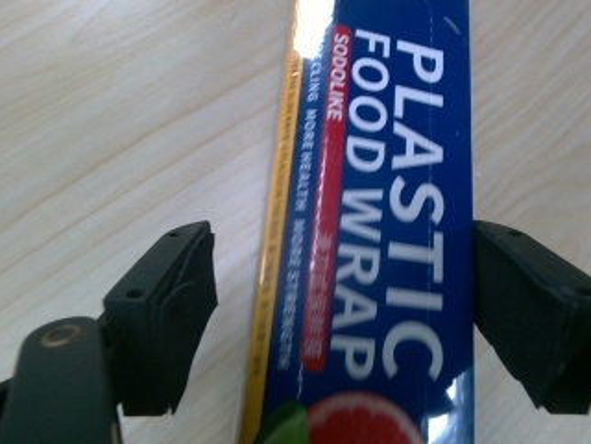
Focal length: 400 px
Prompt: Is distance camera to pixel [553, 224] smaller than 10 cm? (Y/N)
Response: N

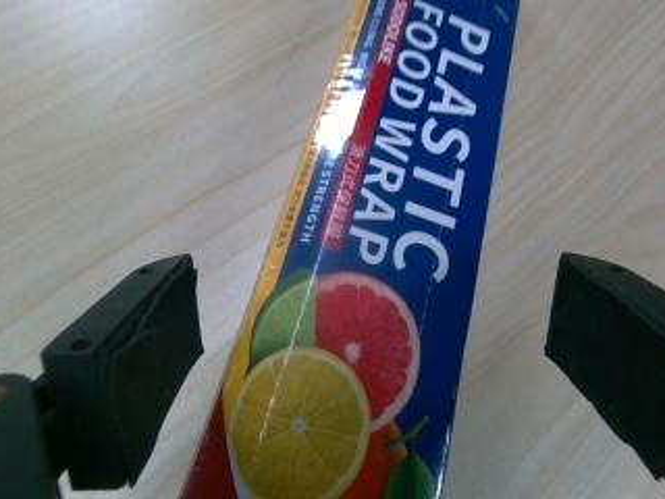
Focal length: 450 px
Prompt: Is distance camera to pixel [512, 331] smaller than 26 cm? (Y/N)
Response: Y

